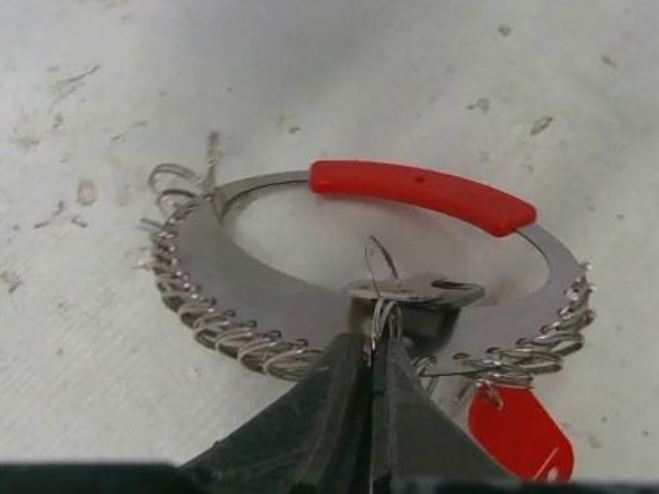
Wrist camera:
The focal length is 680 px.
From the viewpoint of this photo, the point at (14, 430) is 219 mm away.
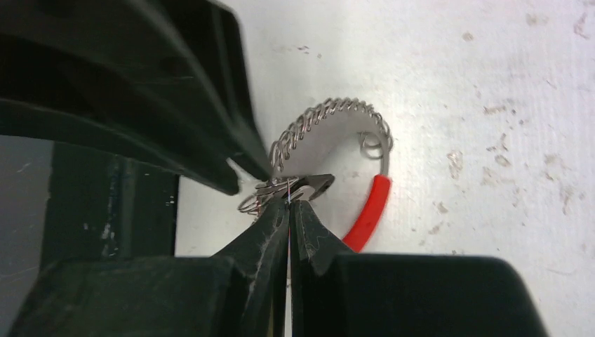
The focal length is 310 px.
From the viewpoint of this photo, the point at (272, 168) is 157 mm away.
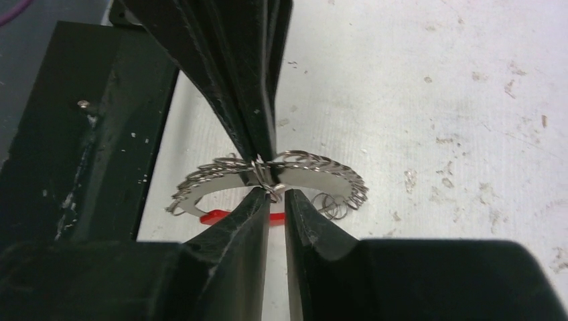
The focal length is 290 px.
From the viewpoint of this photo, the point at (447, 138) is 262 mm away.
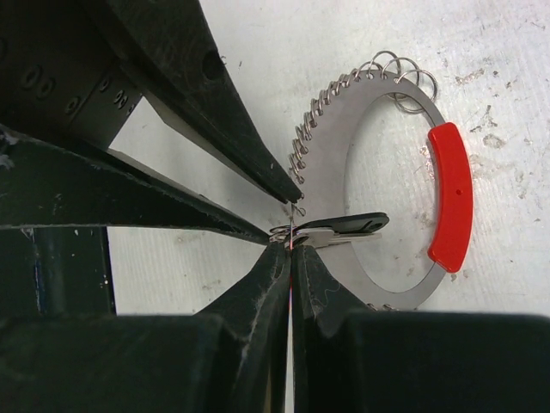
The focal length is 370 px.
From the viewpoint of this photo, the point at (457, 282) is 195 mm away.
